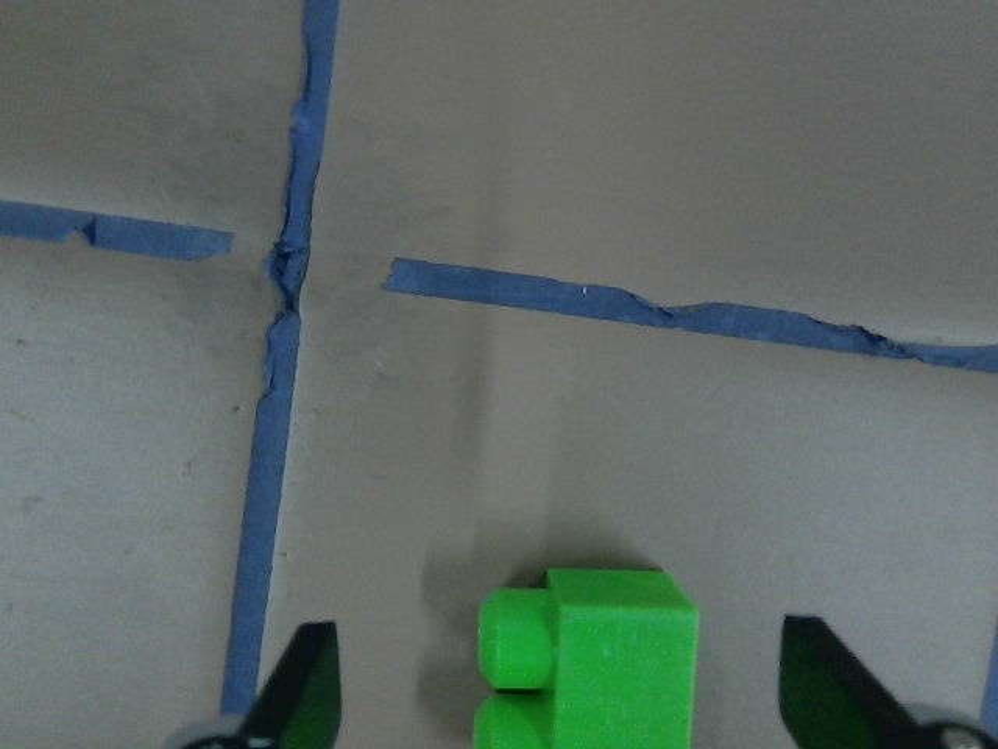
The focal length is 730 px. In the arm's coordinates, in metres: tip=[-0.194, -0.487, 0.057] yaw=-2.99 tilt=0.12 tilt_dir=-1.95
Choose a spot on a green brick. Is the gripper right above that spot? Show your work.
Green brick: pixel (587, 656)
Going straight down, the gripper lands at: (528, 561)
Gap right in the image ≈ 0.012 m
Gap up in the image ≈ -0.016 m
Image right, in the arm's axes = (cos(yaw), sin(yaw)) = (cos(-2.99), sin(-2.99)) = (-0.989, -0.151)
Image up, in the arm's axes = (-sin(yaw), cos(yaw)) = (0.151, -0.989)
Move = gap right * image right + gap up * image up = 0.012 * (-0.989, -0.151) + (-0.016) * (0.151, -0.989) = (-0.014, 0.014) m
Goal = tip + move = (-0.194, -0.487) + (-0.014, 0.014) = (-0.208, -0.473) m
Distance to move = sqrt((-0.014)^2 + 0.014^2) = 0.01980 m
Lined up (within 0.02 m)? 0.01980 < 0.02, so yes
